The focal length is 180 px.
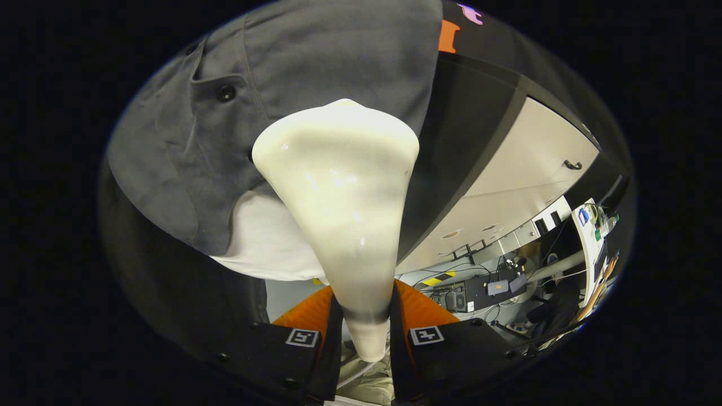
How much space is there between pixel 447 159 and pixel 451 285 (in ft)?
2.946

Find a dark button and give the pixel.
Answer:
[225,93]

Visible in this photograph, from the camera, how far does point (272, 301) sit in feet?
3.395

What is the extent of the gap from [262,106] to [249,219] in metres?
0.162

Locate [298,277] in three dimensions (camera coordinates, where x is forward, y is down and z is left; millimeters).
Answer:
(344, 160, 142)

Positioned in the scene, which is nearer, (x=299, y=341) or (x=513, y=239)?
(x=299, y=341)

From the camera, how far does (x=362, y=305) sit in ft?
0.333

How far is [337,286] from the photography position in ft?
0.350

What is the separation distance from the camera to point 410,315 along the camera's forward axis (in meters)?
0.087

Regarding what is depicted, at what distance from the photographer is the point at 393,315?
8.9 cm

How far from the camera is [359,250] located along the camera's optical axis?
3.99 inches

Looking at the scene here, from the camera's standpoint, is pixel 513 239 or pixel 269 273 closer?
pixel 269 273

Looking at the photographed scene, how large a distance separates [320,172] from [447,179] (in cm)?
15.2

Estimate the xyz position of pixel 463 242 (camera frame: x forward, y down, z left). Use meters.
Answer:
(0.482, 0.107, -0.283)

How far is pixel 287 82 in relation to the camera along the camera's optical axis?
10.1 cm

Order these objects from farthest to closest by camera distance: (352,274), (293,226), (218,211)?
(293,226) → (218,211) → (352,274)

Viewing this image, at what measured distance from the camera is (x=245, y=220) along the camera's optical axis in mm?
206

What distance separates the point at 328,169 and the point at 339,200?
0.069ft

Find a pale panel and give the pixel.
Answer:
[530,169]
